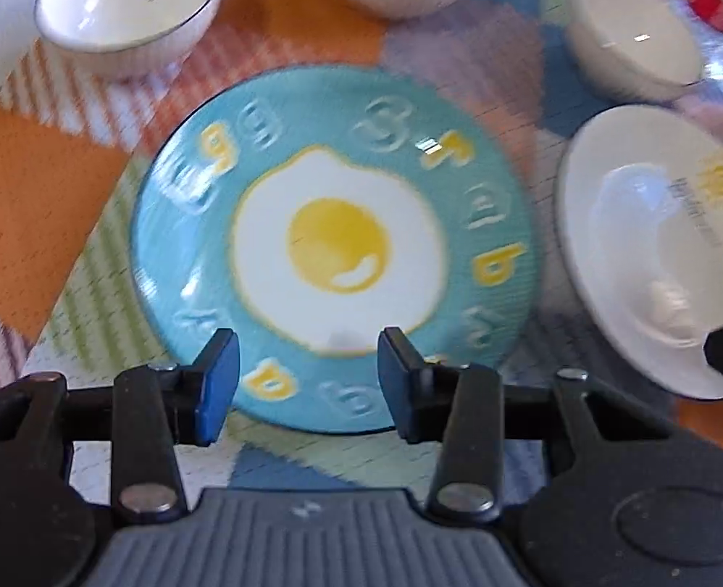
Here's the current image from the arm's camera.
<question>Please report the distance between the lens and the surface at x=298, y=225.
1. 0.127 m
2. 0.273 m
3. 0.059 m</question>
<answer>2. 0.273 m</answer>
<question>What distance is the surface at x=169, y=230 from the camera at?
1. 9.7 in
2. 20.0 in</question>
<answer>1. 9.7 in</answer>
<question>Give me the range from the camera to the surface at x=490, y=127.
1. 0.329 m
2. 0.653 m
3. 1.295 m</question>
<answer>1. 0.329 m</answer>
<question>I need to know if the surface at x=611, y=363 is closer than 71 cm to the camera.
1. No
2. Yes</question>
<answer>2. Yes</answer>
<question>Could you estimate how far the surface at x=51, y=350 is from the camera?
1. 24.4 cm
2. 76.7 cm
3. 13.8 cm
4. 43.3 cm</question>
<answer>1. 24.4 cm</answer>
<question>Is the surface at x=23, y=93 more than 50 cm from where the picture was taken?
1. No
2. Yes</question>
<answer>1. No</answer>
